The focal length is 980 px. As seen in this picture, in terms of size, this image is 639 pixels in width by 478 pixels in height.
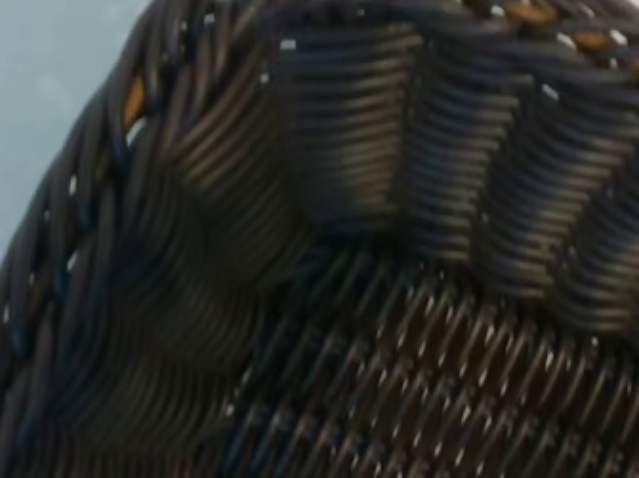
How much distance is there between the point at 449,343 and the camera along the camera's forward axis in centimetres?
28.0

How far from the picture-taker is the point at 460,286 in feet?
0.92

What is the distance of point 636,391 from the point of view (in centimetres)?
28.0

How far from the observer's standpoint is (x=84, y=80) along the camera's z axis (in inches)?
11.78

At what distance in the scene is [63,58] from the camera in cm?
30.0

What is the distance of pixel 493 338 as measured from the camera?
0.28 metres

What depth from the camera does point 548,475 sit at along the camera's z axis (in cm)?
27.6

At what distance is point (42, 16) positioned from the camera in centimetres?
30.2

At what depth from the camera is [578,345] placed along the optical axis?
0.28m
